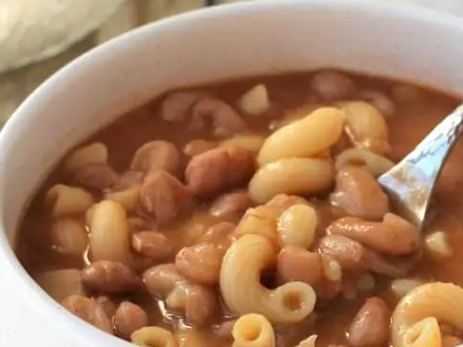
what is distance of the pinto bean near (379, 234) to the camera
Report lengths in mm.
It's about 490 millimetres away.
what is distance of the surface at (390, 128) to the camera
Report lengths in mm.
It's about 541 millimetres away.
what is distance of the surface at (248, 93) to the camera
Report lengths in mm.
It's about 548 millimetres away.
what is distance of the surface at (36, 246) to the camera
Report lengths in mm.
It's about 501 millimetres away.
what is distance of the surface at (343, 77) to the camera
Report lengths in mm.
It's about 554 millimetres away.
